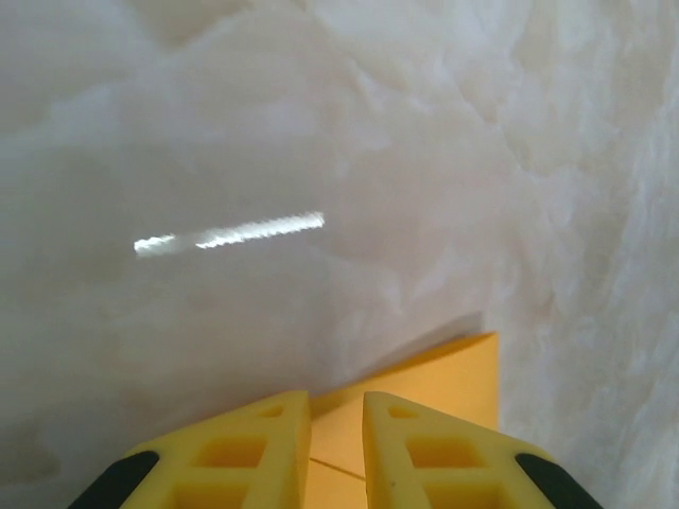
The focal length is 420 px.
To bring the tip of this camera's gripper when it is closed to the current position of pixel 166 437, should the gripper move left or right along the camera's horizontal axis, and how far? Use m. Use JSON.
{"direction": "left", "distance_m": 0.028}

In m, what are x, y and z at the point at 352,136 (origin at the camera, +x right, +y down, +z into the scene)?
(0.005, -0.028, 0.094)

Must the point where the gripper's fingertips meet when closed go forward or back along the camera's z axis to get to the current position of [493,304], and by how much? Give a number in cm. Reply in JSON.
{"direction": "forward", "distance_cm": 3.8}

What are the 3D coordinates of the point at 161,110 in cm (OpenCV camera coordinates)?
(-2.9, -2.5, 7.1)

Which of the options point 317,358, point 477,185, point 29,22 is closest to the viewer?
point 29,22

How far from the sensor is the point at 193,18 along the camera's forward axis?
0.073 m

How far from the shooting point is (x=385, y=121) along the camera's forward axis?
0.326 feet

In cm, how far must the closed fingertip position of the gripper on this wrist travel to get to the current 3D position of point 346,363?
1.1

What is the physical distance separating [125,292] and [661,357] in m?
0.262

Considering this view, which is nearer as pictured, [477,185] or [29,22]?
[29,22]

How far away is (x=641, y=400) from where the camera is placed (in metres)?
0.209

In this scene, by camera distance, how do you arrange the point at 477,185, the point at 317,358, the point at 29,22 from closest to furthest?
the point at 29,22
the point at 317,358
the point at 477,185

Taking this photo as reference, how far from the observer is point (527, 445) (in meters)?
0.067

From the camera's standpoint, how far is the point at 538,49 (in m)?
0.131

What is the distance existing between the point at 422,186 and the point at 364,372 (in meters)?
0.050

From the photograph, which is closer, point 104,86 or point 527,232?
point 104,86

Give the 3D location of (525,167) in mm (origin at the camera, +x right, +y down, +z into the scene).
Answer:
(62, -29, 134)

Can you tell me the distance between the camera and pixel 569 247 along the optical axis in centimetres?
15.5

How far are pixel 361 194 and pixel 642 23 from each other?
16.3 centimetres

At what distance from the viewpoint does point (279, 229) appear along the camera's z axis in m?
0.086

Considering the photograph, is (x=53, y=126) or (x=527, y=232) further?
(x=527, y=232)

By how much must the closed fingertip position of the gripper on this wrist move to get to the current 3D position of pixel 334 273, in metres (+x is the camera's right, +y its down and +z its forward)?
(0.000, -0.031, 0.001)

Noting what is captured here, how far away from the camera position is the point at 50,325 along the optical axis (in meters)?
0.065

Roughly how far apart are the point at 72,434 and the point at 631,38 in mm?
223

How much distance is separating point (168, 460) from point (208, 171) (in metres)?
0.049

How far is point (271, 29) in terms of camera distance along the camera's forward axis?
81 millimetres
